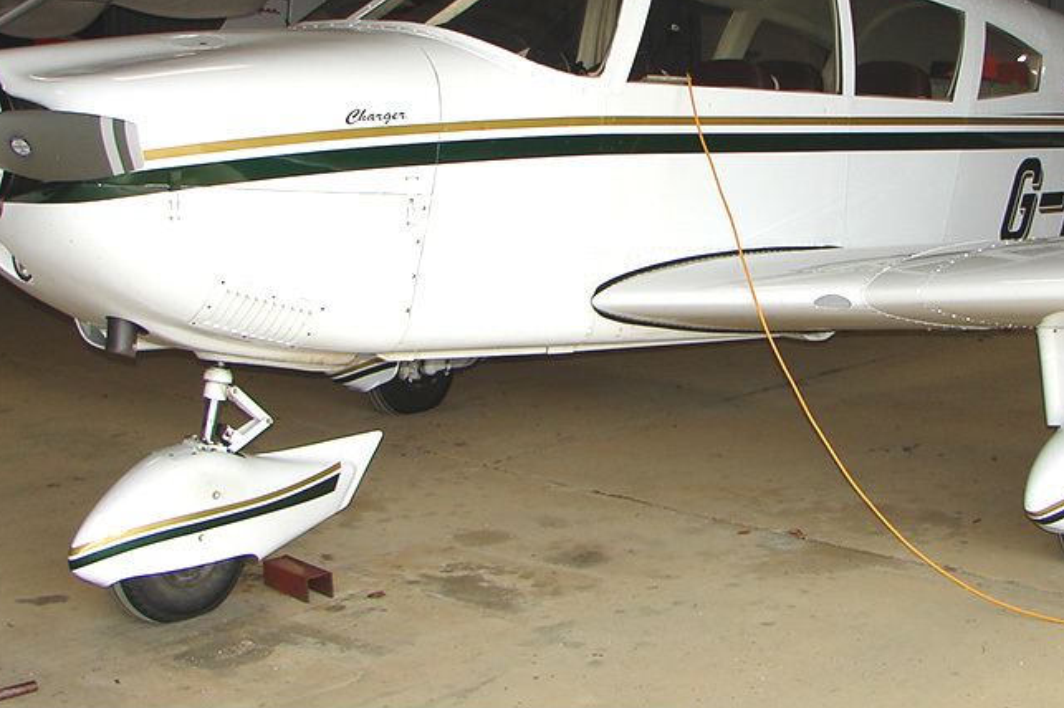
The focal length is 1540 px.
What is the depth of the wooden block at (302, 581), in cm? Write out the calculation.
Opposite edges: (262, 564), (334, 593)
Physical size ≈ 20.5 cm
Apparent size = √((334 − 262)² + (593 − 564)²) = 78 px
Depth = focal length × physical size / apparent size = 1540 × 20.5 / 78 = 404.7 cm
